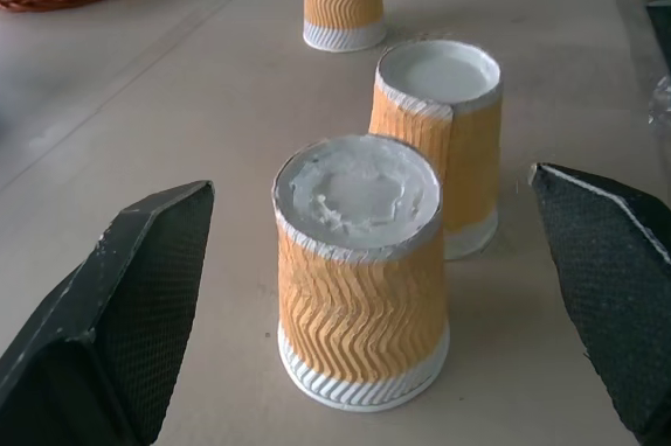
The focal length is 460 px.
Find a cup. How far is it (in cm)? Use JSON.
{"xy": [360, 272], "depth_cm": 13.8}
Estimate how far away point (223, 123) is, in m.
0.324
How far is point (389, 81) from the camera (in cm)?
20.1
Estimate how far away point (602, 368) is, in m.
0.077
